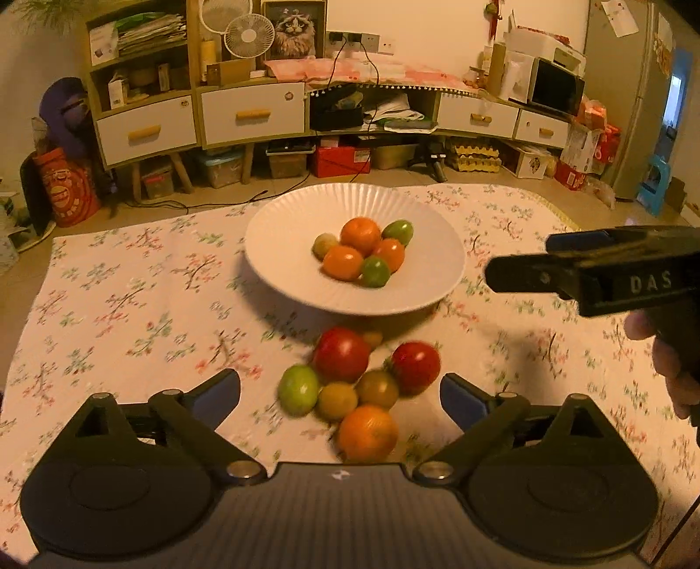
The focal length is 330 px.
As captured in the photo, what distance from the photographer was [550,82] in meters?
1.051

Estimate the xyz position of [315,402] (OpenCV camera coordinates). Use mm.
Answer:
(-17, 68, 212)

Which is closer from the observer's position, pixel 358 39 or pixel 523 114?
pixel 358 39

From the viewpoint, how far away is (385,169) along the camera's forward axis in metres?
1.289

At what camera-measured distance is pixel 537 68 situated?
99.1 cm

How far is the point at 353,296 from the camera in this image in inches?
10.65

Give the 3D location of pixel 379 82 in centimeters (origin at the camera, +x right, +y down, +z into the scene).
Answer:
(14.4, -79.1, 98.5)

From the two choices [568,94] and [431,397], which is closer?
[431,397]

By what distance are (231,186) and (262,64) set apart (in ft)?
1.651

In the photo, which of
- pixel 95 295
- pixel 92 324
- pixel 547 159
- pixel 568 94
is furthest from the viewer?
pixel 547 159

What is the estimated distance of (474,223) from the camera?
400 millimetres

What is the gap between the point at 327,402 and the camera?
207 mm

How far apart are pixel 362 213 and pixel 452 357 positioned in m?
0.195

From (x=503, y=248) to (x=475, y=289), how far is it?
0.096 m

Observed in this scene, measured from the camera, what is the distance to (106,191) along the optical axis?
3.423 feet

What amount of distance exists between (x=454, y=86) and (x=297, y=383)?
1.350 m

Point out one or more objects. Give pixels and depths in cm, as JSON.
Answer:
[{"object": "flowery tablecloth", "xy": [131, 307], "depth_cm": 27.1}, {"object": "round white ribbed plate", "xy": [280, 263], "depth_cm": 28.7}]

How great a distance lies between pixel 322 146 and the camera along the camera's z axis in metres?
1.138
